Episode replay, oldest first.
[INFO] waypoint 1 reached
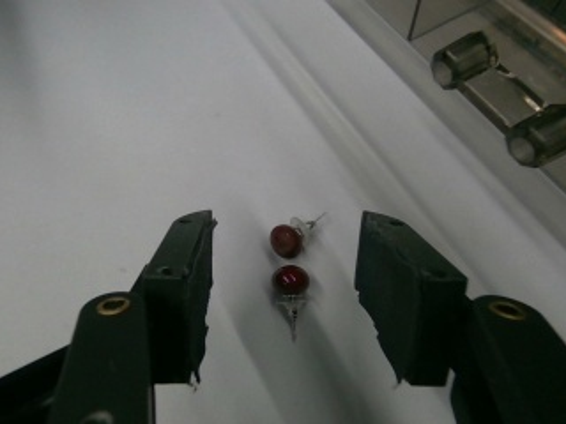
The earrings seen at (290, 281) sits 116 millimeters from the camera.
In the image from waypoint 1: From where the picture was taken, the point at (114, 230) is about 135 millimeters away.
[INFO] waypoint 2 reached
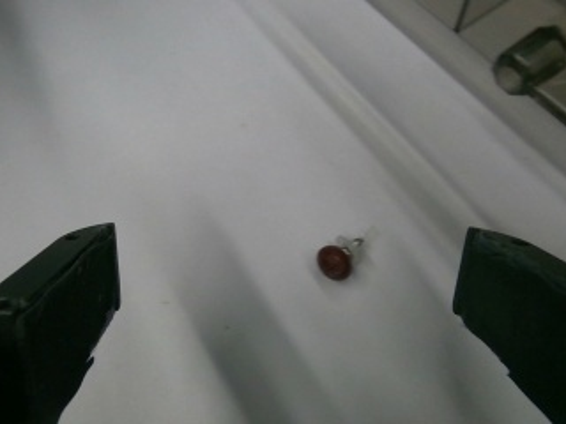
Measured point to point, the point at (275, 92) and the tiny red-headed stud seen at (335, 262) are 73 millimeters apart.
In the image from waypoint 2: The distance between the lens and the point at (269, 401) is 111 millimeters.
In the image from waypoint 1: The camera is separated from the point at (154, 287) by 66 millimeters.
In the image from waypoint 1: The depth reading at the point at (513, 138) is 85 millimeters.
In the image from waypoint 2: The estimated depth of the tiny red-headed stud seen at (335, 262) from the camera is 113 millimeters.
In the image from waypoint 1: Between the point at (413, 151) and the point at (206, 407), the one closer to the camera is the point at (206, 407).
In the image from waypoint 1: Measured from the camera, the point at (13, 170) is 149 millimeters away.
